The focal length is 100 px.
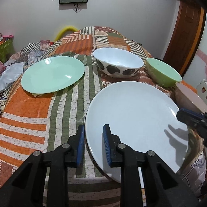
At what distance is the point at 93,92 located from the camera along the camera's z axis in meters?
0.199

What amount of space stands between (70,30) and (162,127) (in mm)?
1634

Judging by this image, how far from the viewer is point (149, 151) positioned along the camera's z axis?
69mm

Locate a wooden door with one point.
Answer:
(187, 30)

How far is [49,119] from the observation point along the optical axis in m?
0.152

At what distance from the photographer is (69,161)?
0.206ft

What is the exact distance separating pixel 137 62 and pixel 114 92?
0.504ft

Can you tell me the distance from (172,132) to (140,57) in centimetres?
44.4

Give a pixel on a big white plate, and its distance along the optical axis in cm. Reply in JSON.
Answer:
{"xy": [135, 116], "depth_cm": 16.6}

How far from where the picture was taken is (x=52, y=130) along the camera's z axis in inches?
5.57

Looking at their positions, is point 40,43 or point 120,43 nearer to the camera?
point 120,43

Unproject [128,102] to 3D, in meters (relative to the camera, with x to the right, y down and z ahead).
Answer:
(0.047, -0.001, 0.179)

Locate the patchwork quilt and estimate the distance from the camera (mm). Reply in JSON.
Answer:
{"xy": [34, 111], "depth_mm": 155}

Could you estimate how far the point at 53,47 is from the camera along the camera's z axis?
0.471 meters

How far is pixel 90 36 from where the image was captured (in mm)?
494

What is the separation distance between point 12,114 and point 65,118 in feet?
0.406

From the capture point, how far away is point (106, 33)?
56.2 centimetres

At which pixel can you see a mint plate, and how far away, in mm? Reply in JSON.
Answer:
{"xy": [53, 75], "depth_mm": 236}

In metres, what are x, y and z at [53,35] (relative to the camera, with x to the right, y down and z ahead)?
(-0.756, -1.076, 1.109)

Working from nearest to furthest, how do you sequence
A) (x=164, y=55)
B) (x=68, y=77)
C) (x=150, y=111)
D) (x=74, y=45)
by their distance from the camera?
1. (x=150, y=111)
2. (x=68, y=77)
3. (x=74, y=45)
4. (x=164, y=55)

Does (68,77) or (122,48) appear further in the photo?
(122,48)
